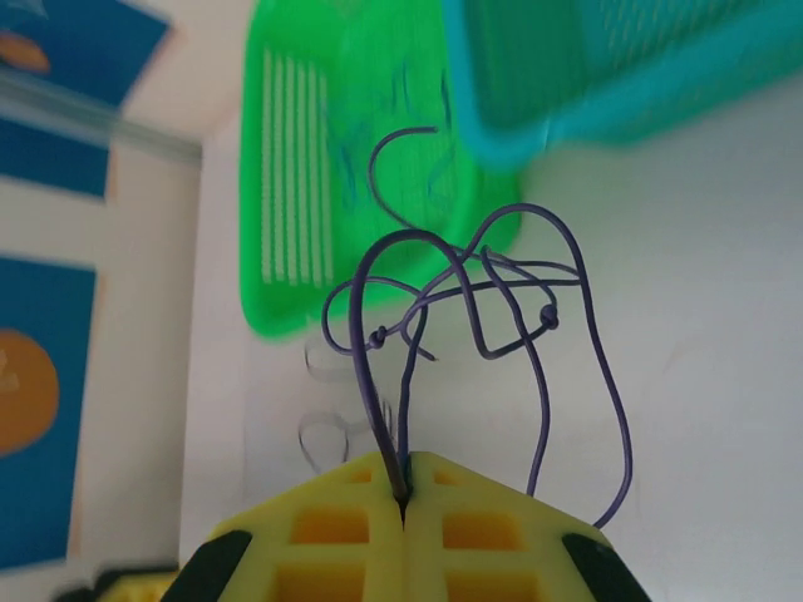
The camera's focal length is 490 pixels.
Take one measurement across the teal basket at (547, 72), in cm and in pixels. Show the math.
Actual span ≈ 14.9 cm
Edge pixels: (453, 83), (767, 83)
Span in pixels = 767 - 453 = 314 px
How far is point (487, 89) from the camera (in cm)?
25.4
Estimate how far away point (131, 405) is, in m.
0.740
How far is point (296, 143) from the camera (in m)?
0.489
